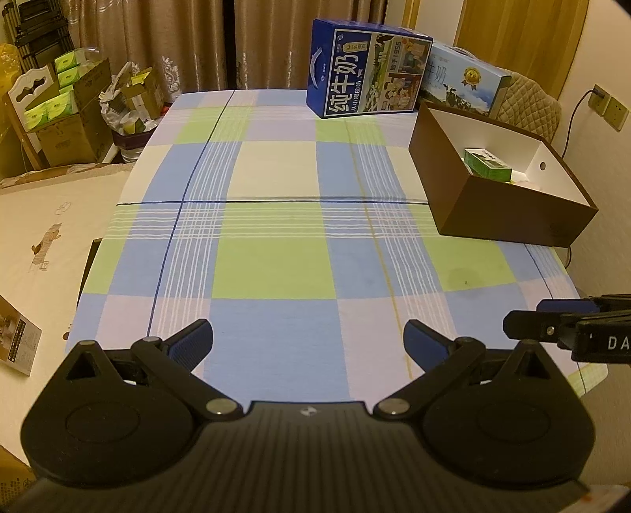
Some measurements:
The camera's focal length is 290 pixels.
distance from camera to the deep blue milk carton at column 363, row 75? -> 56.6 cm
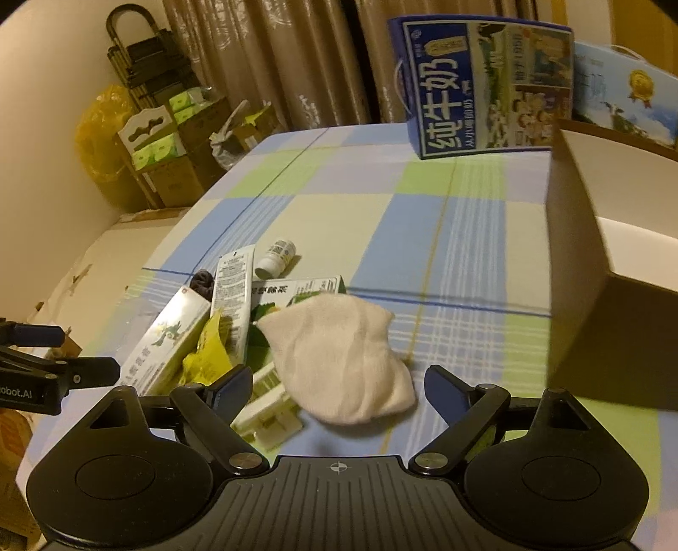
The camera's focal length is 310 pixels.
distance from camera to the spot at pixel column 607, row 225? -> 27.1 cm
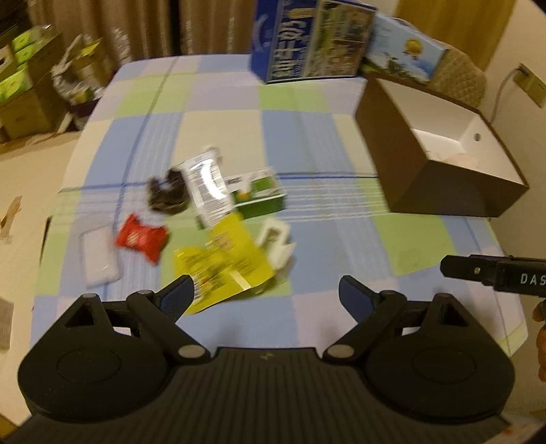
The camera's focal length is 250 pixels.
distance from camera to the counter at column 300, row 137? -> 43.3 cm
